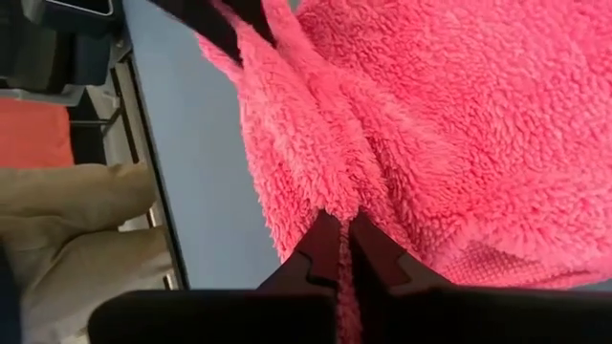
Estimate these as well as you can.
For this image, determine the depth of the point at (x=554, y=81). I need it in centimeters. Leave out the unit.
10.1
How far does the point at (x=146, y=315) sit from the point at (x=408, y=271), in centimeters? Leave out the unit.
4.9
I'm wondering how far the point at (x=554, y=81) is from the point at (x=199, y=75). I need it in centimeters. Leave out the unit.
18.1
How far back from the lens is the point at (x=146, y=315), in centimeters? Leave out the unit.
3.4
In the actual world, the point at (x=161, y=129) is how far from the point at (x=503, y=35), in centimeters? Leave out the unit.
20.8
